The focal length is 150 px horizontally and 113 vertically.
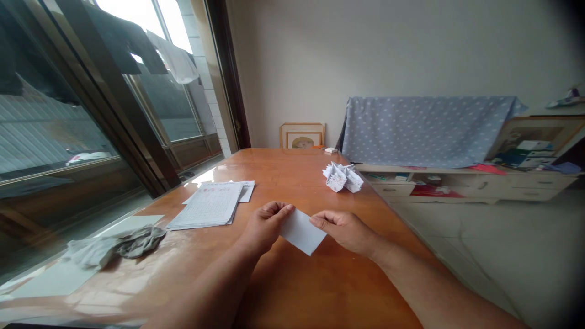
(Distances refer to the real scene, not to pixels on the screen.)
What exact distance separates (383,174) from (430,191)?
25.51 inches

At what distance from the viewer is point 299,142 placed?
5.412 feet

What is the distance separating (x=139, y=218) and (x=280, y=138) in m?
1.391

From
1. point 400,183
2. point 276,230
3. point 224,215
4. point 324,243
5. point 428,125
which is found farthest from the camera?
point 400,183

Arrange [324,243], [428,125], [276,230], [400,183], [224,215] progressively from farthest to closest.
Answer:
[400,183]
[428,125]
[224,215]
[324,243]
[276,230]

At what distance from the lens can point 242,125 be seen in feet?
4.512

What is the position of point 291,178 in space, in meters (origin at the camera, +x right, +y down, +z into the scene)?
(-0.011, 0.062, 0.681)

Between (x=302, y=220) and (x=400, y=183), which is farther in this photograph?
(x=400, y=183)

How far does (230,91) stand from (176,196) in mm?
1158

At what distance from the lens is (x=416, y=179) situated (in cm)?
167.4

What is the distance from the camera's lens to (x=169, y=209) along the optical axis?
0.479m

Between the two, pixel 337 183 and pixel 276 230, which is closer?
pixel 276 230

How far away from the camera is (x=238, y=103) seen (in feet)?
4.103

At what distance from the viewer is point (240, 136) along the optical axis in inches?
55.85

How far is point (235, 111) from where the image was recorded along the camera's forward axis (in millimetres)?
1272

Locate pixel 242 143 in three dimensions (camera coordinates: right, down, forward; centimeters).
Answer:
(-51.8, -33.6, 147.5)

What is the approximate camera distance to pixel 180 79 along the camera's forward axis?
179.6 centimetres

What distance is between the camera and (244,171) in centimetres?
78.1

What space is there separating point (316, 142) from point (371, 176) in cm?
76.4

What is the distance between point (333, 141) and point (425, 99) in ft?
2.727

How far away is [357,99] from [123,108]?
4.529 ft

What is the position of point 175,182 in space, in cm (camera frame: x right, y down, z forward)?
(-58.5, 8.7, 72.2)

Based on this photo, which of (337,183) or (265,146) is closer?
(337,183)
